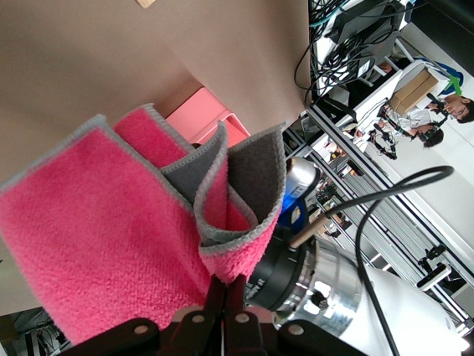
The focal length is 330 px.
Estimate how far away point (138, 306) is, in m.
0.173
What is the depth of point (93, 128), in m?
0.207
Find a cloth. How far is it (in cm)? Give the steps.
Location: (104, 234)
Opposite edges: (28, 281), (280, 135)
Apparent span = sqrt((280 - 28)^2 + (281 - 135)^2) = 291 px
Real span: about 16.0 cm
Depth = focal length * real span / apparent span = 330 * 16.0 / 291 = 18.1 cm
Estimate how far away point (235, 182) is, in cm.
19.3
